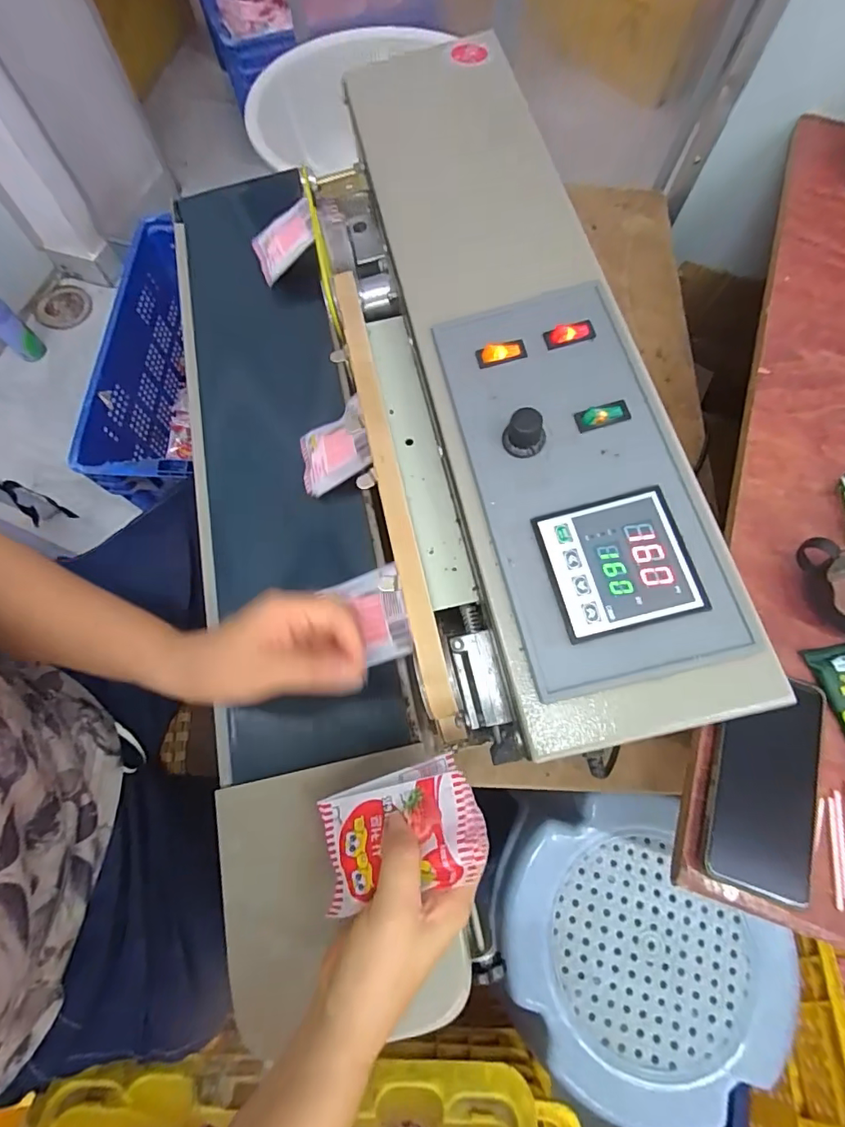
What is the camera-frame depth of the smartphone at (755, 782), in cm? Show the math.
Opposite edges: (793, 682), (774, 902)
Actual span across the view ≈ 17.1 cm
Apparent span = √((793 − 774)² + (902 − 682)²) = 221 px
Focal length ≈ 490 px
Depth = focal length × actual span ÷ apparent span = 490 × 17.1 ÷ 221 = 37.9 cm
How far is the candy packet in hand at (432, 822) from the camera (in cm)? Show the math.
Opposite edges: (327, 853), (482, 813)
Actual span across the view ≈ 9.6 cm
Apparent span = √((482 − 327)² + (853 − 813)²) = 160 px
Depth = focal length × actual span ÷ apparent span = 490 × 9.6 ÷ 160 = 29.4 cm
